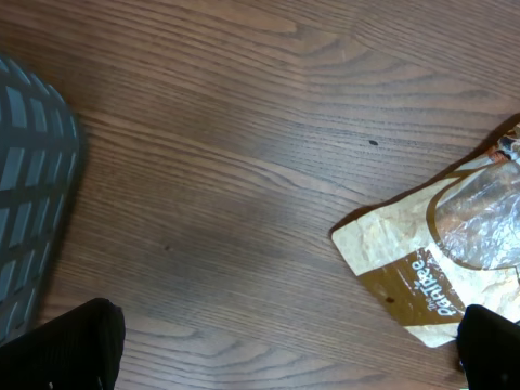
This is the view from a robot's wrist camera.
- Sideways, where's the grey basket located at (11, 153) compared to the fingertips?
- For the grey basket located at (11, 153): 146 mm left.
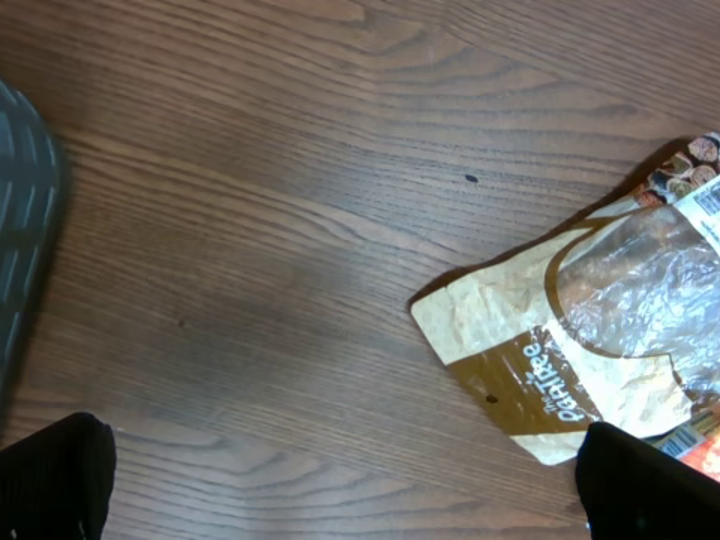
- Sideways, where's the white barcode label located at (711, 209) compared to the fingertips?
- For the white barcode label located at (711, 209): 215 mm right.
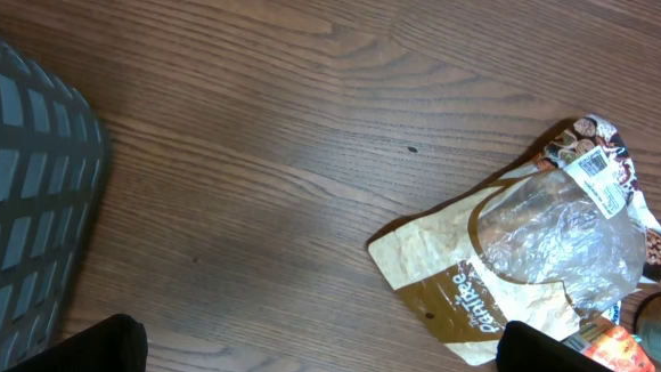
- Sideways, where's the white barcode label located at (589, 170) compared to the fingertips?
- For the white barcode label located at (589, 170): 211 mm right.
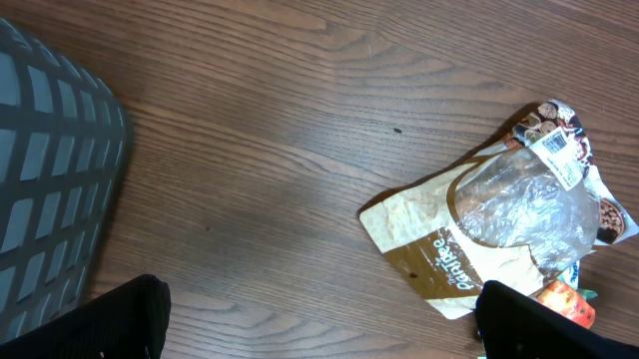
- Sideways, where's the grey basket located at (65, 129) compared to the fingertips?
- For the grey basket located at (65, 129): 146 mm left.
